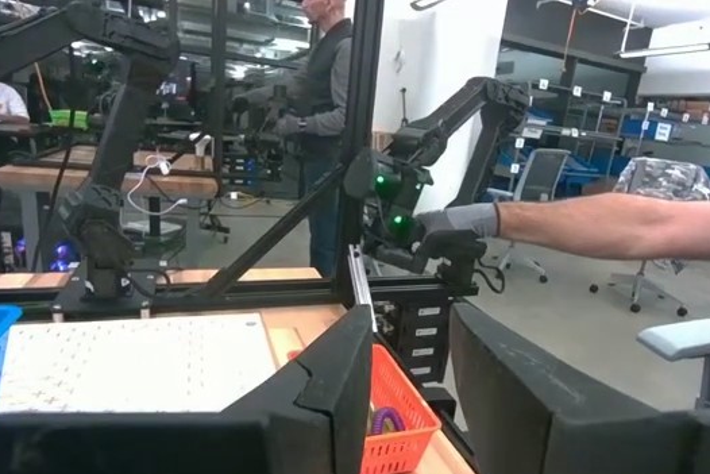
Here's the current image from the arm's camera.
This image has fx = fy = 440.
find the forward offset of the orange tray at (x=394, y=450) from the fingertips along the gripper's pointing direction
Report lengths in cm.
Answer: Around 20.1 cm
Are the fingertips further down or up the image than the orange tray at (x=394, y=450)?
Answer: Up
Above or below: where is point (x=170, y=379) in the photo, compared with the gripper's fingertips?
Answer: Below
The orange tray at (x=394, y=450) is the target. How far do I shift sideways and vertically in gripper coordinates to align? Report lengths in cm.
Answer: Right by 0.6 cm / down by 24.4 cm
